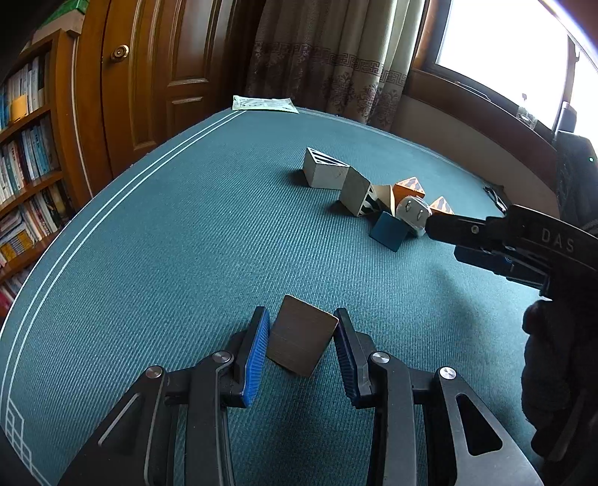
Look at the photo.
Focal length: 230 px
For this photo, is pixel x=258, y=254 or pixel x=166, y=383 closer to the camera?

pixel x=166, y=383

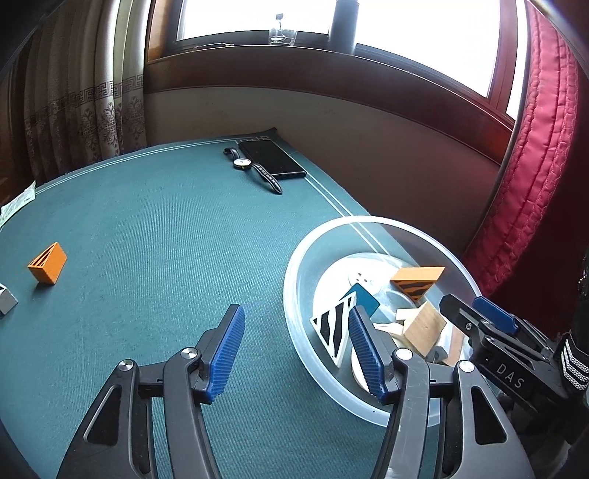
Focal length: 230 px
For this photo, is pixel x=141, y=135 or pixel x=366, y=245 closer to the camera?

pixel x=366, y=245

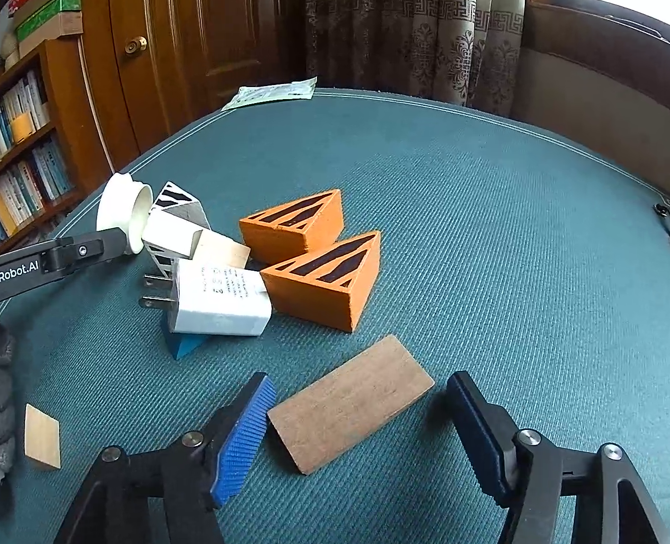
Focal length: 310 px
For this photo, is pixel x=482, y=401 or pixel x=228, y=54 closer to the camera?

pixel x=482, y=401

